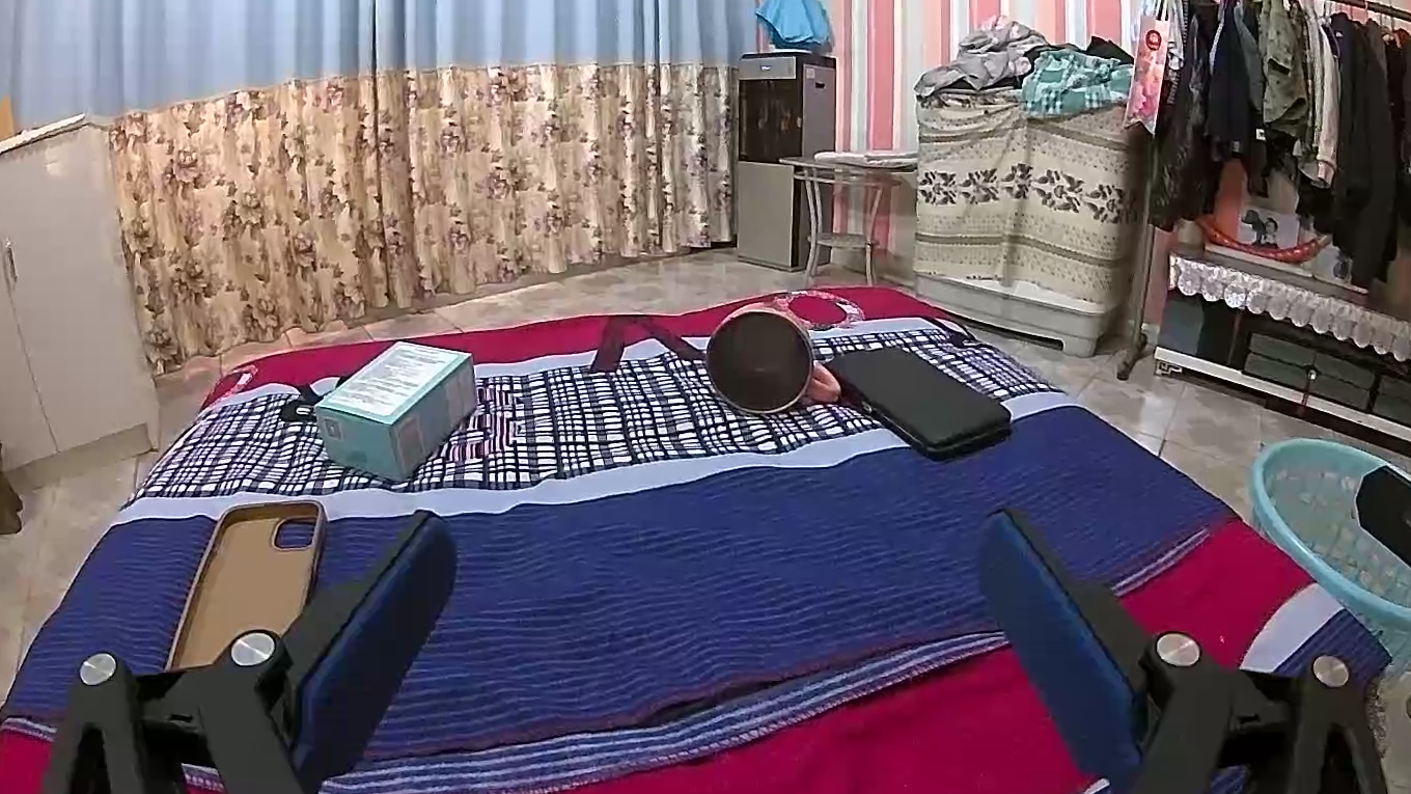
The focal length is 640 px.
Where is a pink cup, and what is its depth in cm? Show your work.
Location: (765, 360)
Opposite edges: (740, 311), (781, 412)
Apparent size = √((781 - 740)² + (412 - 311)²) = 109 px
Physical size ≈ 8.0 cm
Distance = focal length · physical size / apparent size = 640 · 8.0 / 109 = 47.0 cm
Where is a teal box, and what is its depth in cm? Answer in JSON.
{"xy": [393, 409], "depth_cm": 37.0}
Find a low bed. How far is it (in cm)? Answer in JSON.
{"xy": [672, 591], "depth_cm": 29.4}
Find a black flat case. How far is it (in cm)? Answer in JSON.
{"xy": [931, 401], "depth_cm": 44.6}
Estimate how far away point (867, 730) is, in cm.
21.1
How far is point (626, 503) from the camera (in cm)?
36.5
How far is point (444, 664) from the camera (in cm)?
23.6
